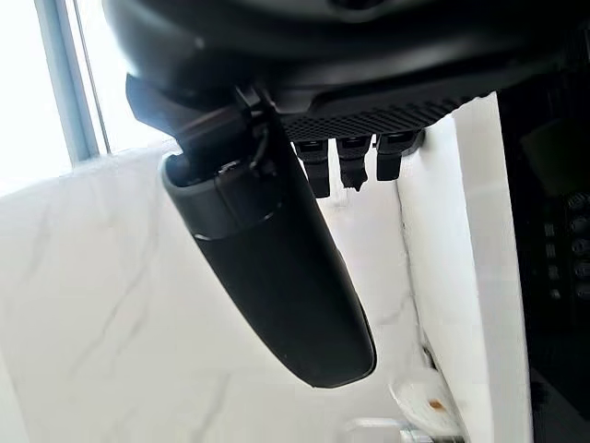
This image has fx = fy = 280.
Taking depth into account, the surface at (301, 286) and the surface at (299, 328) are 1.3 cm apart.
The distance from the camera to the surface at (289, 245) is 6.6 cm.
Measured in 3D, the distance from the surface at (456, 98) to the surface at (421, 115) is 0.9 cm.
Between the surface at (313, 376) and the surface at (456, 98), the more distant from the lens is the surface at (313, 376).
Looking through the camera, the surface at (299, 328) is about 7.6 cm away.
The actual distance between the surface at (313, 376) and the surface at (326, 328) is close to 2.1 cm.
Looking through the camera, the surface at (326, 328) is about 7.9 cm away.
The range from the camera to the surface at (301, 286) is 7.1 cm.
